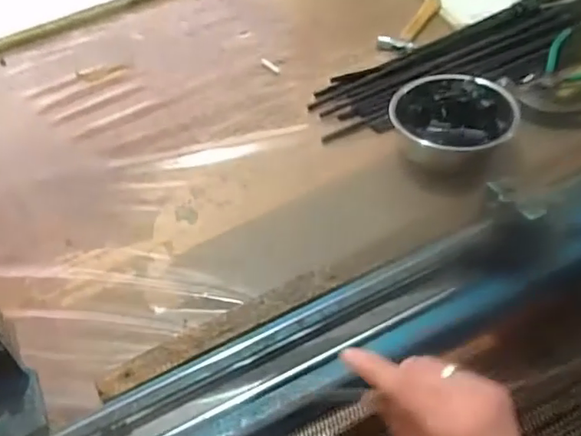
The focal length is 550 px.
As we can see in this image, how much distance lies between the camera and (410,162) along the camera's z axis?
0.70 meters

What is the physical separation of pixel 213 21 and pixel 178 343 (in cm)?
66.4

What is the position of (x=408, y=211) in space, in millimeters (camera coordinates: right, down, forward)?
(132, -6, 637)

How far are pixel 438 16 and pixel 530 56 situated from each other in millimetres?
191

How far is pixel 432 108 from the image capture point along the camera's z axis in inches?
26.61

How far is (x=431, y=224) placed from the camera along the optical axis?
2.010 ft

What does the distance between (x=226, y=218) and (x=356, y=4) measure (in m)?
0.56

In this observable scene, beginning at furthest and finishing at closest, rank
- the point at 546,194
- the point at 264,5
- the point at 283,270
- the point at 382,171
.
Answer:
the point at 264,5
the point at 382,171
the point at 283,270
the point at 546,194

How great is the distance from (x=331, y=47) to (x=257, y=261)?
450 mm

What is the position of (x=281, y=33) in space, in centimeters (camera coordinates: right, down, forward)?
(-1.7, -31.3, 96.5)

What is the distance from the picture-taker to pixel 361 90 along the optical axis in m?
0.81

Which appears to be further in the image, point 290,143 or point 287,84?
point 287,84

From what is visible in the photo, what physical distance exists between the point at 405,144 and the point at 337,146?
0.282ft

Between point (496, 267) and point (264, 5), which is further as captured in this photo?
point (264, 5)

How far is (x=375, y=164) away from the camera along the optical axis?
27.76 inches

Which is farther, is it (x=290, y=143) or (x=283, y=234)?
(x=290, y=143)

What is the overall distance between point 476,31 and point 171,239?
0.57m

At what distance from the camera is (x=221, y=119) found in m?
0.78

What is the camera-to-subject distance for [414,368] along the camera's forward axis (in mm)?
357

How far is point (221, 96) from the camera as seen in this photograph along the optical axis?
2.816 feet

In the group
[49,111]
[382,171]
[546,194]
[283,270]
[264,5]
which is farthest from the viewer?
[264,5]

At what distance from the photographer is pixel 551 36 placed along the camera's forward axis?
2.739ft

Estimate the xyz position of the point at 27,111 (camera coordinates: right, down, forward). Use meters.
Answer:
(-0.399, -0.161, 0.815)
